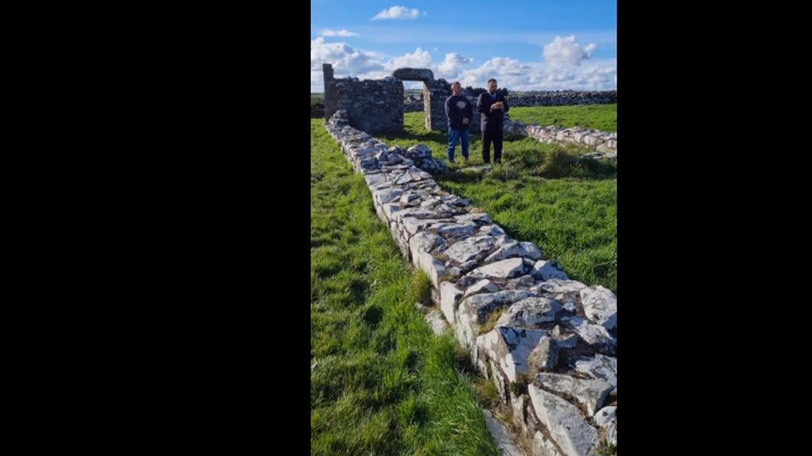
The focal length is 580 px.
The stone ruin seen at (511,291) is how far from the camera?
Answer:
478.0 centimetres.
